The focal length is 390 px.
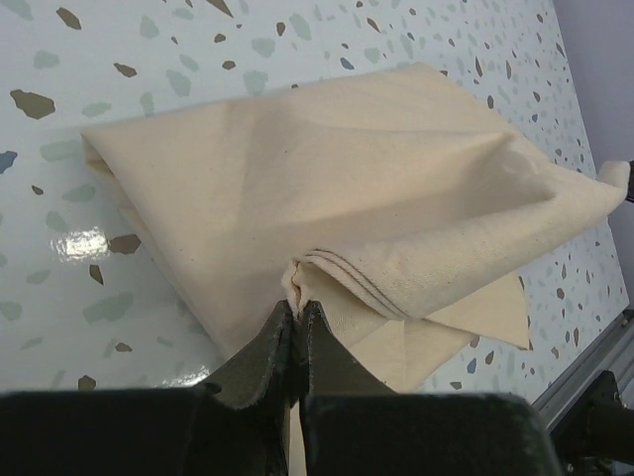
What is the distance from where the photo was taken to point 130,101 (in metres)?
0.237

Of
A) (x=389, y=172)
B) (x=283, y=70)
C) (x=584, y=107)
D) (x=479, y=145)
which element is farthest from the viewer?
(x=584, y=107)

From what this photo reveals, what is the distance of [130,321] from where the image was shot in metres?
0.222

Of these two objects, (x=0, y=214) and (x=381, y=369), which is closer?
(x=0, y=214)

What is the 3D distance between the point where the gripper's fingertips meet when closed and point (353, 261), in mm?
29

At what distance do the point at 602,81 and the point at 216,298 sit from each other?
73.1 cm

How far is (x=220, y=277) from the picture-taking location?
21.1 cm

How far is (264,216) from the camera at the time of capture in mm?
230

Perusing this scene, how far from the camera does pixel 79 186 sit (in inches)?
8.51

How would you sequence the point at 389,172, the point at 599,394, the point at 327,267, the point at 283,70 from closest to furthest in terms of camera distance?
the point at 327,267, the point at 389,172, the point at 283,70, the point at 599,394

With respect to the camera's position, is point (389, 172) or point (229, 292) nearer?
point (229, 292)

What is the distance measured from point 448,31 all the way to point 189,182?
378 mm

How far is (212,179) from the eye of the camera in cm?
23.6

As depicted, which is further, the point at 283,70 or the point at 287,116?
the point at 283,70

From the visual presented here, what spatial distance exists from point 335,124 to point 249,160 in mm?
67

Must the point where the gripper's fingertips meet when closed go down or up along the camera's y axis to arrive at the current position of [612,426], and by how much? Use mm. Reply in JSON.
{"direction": "down", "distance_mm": 198}

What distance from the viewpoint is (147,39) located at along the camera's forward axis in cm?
24.8

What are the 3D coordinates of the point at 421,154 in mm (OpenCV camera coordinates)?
(68, -61, 269)

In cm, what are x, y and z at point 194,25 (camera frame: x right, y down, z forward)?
(-9.0, -15.1, 26.8)

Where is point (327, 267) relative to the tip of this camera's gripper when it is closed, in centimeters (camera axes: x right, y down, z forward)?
(1.0, -1.4, 0.7)

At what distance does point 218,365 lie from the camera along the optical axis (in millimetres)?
247

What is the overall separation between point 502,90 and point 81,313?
20.63 inches

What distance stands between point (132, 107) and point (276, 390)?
0.748ft

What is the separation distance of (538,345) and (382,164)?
0.353 m

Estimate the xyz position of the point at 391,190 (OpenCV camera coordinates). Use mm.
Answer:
(45, -33, 256)

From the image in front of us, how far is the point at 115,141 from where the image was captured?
0.694 ft

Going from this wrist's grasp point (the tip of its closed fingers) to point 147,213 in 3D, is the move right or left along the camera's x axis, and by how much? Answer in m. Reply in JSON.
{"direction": "left", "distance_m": 0.087}
